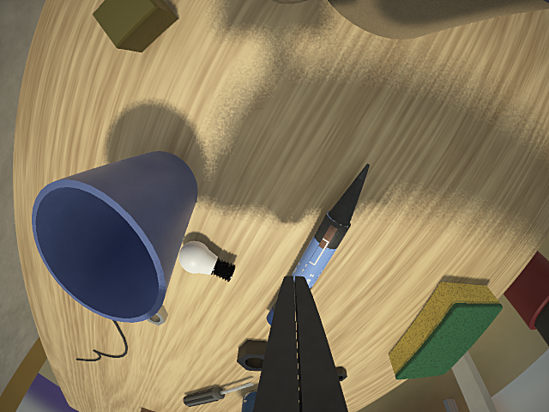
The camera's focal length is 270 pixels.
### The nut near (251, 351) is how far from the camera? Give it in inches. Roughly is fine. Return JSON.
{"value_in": 9}

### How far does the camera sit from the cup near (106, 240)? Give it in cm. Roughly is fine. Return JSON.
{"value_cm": 14}

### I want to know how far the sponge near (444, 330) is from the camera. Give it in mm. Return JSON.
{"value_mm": 180}

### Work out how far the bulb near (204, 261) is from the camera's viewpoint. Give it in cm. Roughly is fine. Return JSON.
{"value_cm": 17}

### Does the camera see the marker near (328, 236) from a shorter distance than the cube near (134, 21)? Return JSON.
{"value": false}

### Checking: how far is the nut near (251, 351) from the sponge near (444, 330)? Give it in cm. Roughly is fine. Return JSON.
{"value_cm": 17}

